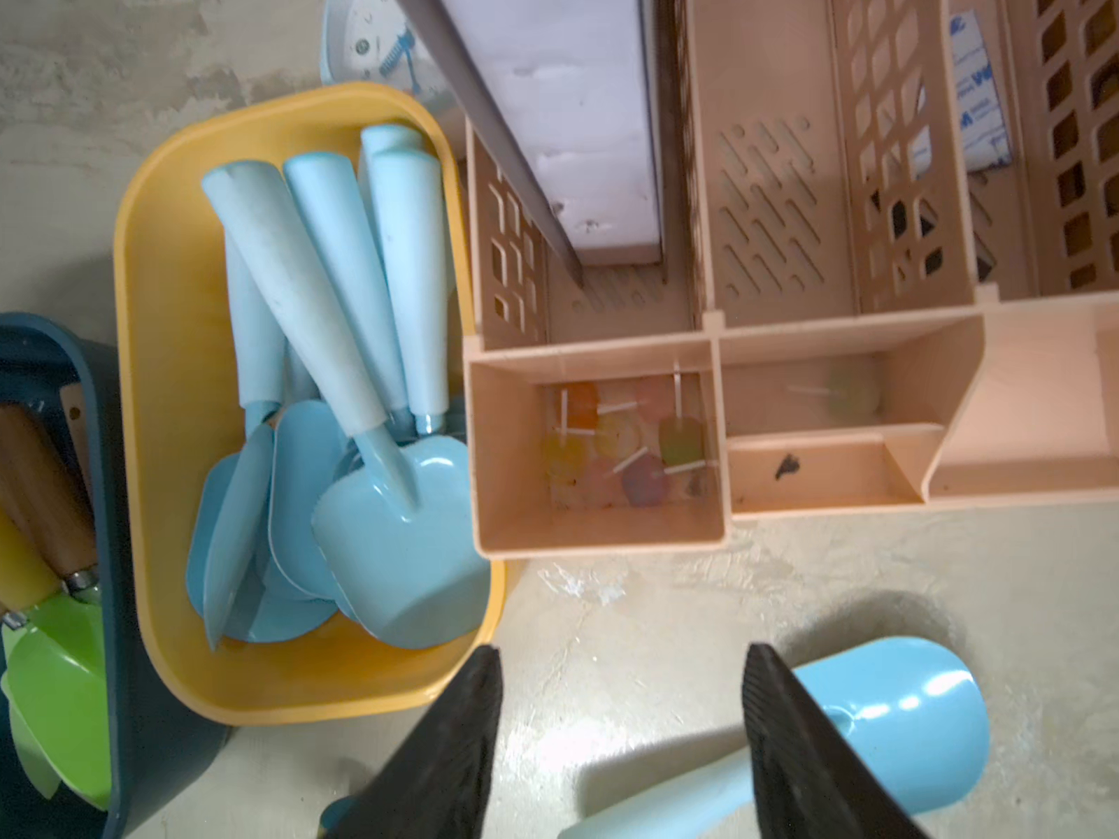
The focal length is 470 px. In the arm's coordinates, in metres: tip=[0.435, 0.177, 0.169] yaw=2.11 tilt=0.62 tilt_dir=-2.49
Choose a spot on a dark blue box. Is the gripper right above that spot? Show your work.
Dark blue box: pixel (121, 582)
Spot straight below the gripper: (646, 568)
Error right in the picture ≈ -0.230 m
Error up in the picture ≈ -0.002 m
Picture right, in the arm's axes = (cos(yaw), sin(yaw)) = (cos(2.11), sin(2.11)) = (-0.513, 0.858)
Picture up, in the arm's axes = (-sin(yaw), cos(yaw)) = (-0.858, -0.513)
Move = error right × picture right + error up × picture up = -0.230 × (-0.513, 0.858) + (-0.002) × (-0.858, -0.513) = (0.120, -0.196) m
Goal = tip + move = (0.435, 0.177) + (0.120, -0.196) = (0.555, -0.019) m
Distance to move = √(0.120² + (-0.196)²) = 0.230 m
Lined up (within 0.02 m)? 0.230 ≥ 0.02, so no
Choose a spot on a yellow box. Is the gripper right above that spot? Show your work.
Yellow box: pixel (145, 363)
Spot straight below the gripper: (646, 568)
Error right in the picture ≈ -0.226 m
Error up in the picture ≈ 0.088 m
Picture right, in the arm's axes = (cos(yaw), sin(yaw)) = (cos(2.11), sin(2.11)) = (-0.513, 0.858)
Picture up, in the arm's axes = (-sin(yaw), cos(yaw)) = (-0.858, -0.513)
Move = error right × picture right + error up × picture up = -0.226 × (-0.513, 0.858) + 0.088 × (-0.858, -0.513) = (0.040, -0.239) m
Goal = tip + move = (0.435, 0.177) + (0.040, -0.239) = (0.475, -0.062) m
Distance to move = √(0.040² + (-0.239)²) = 0.242 m
Lined up (within 0.02 m)? 0.242 ≥ 0.02, so no
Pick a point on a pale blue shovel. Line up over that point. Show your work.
Pale blue shovel: pixel (894, 726)
Spot straight below the gripper: (646, 568)
Error right in the picture ≈ 0.117 m
Error up in the picture ≈ -0.066 m
Picture right, in the arm's axes = (cos(yaw), sin(yaw)) = (cos(2.11), sin(2.11)) = (-0.513, 0.858)
Picture up, in the arm's axes = (-sin(yaw), cos(yaw)) = (-0.858, -0.513)
Move = error right × picture right + error up × picture up = 0.117 × (-0.513, 0.858) + (-0.066) × (-0.858, -0.513) = (-0.003, 0.134) m
Goal = tip + move = (0.435, 0.177) + (-0.003, 0.134) = (0.432, 0.311) m
Distance to move = √((-0.003)² + 0.134²) = 0.134 m
Already lined up (within 0.02 m)? 0.134 ≥ 0.02, so no
